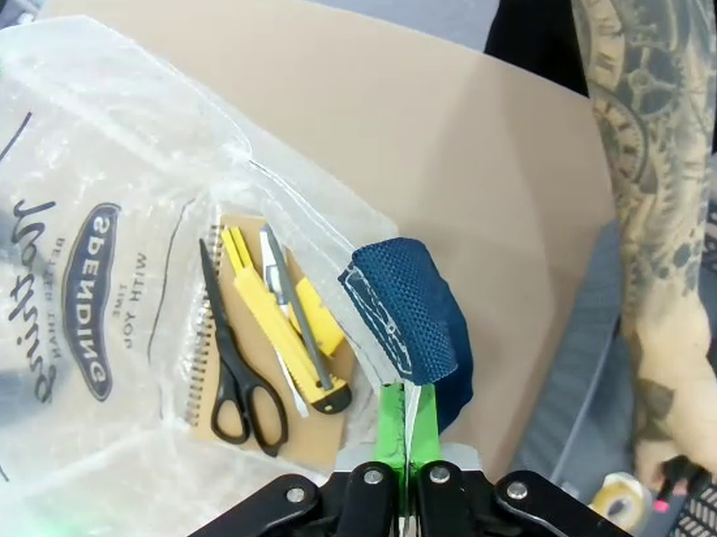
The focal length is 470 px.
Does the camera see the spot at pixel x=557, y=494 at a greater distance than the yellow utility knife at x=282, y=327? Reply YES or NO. NO.
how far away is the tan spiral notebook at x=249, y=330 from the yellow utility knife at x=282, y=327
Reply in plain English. Roughly 3.5 centimeters.
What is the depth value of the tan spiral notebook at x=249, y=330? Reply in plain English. Looks like 35.9 centimeters.
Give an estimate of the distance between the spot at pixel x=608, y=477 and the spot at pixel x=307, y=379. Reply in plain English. Roughly 25.1 centimeters.
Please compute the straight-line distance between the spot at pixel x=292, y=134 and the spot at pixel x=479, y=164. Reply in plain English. Somewhere around 15.9 centimeters.
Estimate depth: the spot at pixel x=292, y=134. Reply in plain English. About 39.5 centimeters from the camera.
